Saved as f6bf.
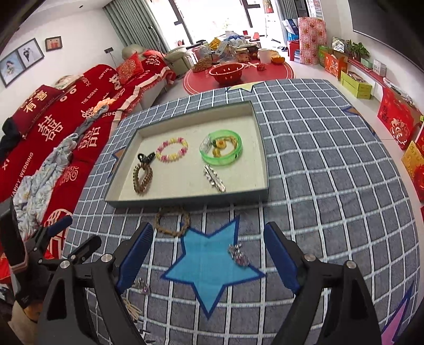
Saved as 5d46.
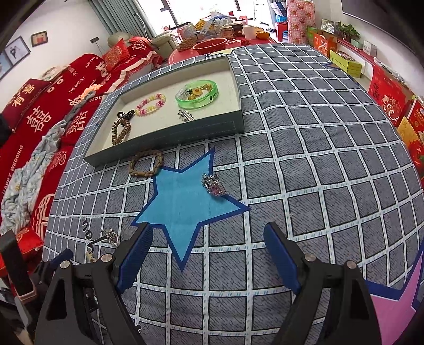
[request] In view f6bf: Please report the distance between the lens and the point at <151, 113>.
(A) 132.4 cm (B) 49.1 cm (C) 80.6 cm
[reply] (B)
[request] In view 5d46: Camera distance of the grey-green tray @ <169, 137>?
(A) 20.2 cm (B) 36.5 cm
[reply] (A)
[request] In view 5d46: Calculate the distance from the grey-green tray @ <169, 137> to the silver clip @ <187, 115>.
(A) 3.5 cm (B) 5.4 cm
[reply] (B)
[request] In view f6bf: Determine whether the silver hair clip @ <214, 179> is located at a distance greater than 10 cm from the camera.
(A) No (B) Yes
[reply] (B)
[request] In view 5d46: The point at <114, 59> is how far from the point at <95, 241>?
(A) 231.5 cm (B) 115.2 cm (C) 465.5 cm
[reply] (A)
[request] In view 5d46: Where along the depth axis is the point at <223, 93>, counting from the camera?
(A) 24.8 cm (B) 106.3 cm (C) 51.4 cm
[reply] (A)
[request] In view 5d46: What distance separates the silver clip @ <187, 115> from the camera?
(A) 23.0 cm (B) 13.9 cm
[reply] (A)
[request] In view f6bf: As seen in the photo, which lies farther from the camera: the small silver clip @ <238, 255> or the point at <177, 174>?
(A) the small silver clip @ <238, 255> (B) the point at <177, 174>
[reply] (B)
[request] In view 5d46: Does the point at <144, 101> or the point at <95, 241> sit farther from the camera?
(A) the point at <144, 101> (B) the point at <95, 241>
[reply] (A)
